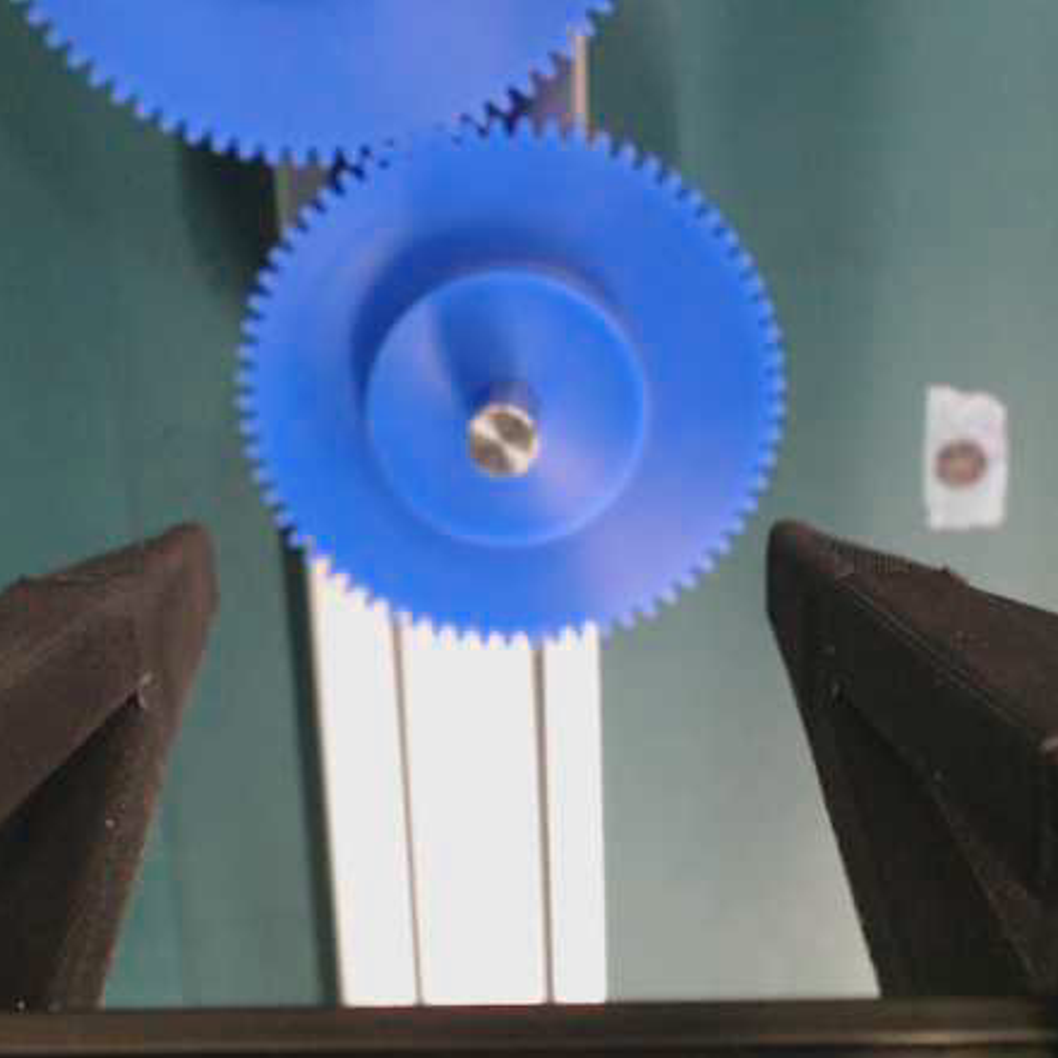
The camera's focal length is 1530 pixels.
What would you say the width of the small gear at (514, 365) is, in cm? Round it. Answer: 10 cm
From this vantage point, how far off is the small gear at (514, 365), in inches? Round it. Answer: 11 in
